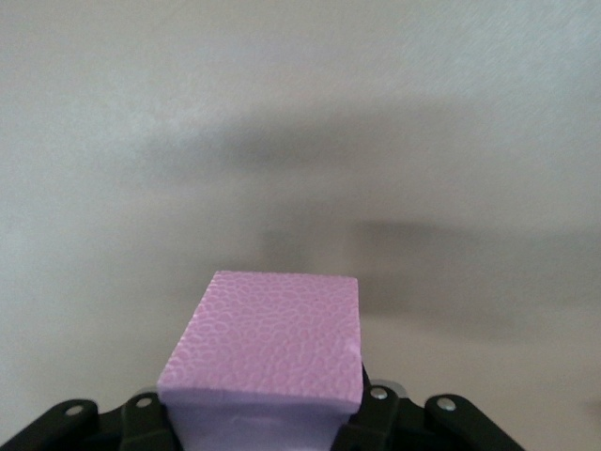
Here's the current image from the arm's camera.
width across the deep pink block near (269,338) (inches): 2.4
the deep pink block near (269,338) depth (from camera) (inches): 4.8
